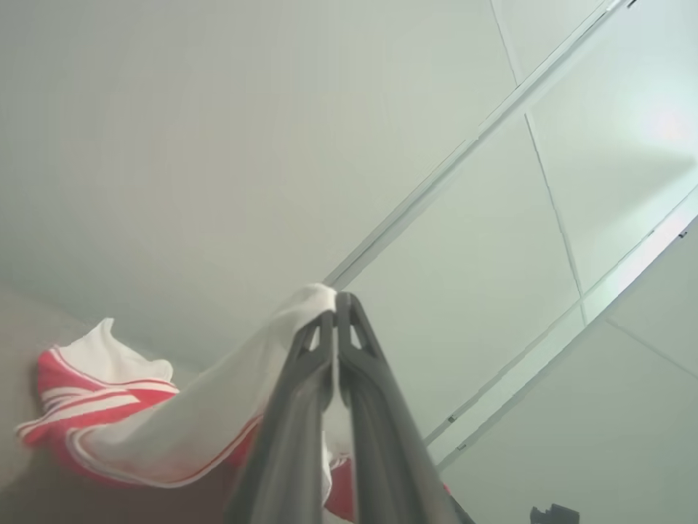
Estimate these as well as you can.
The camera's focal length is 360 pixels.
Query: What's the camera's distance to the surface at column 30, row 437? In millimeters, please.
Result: 245
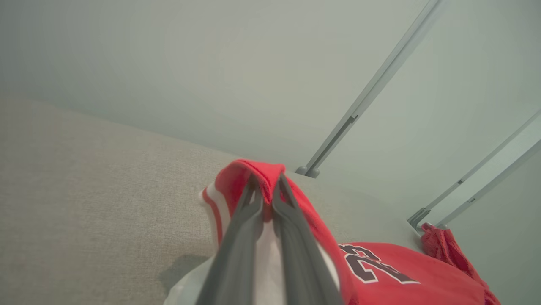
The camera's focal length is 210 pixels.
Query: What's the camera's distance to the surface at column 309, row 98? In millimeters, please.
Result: 640
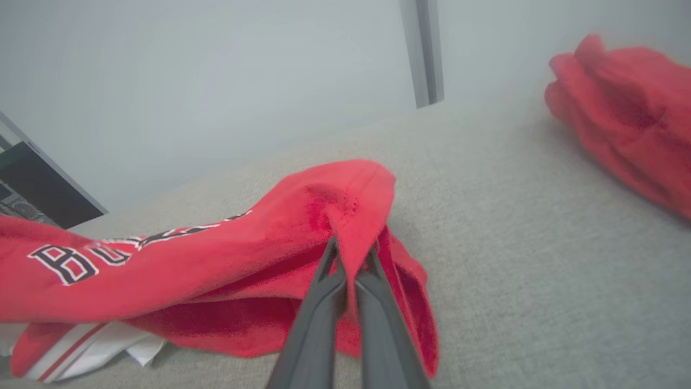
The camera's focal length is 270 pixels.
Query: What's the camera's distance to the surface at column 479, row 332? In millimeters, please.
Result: 131
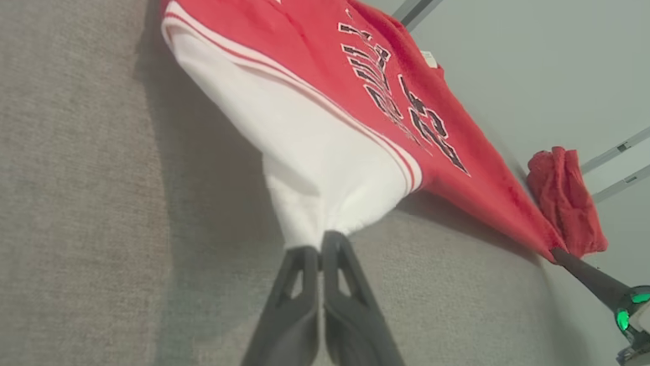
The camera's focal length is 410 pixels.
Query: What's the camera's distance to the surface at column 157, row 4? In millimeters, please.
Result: 205
